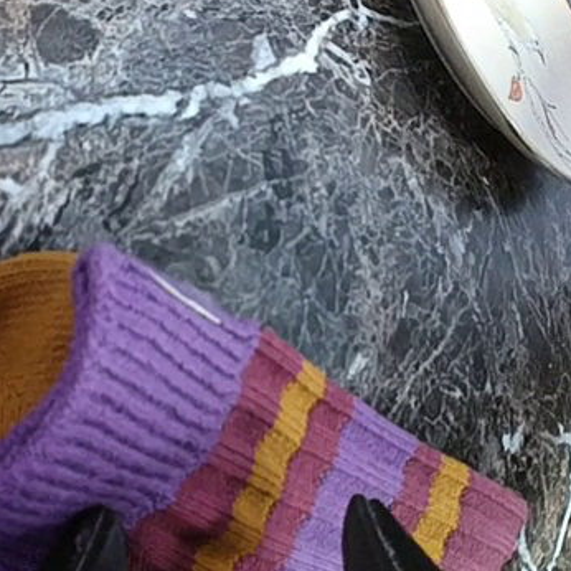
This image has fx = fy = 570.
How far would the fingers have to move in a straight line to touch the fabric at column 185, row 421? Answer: Approx. 2.1 centimetres
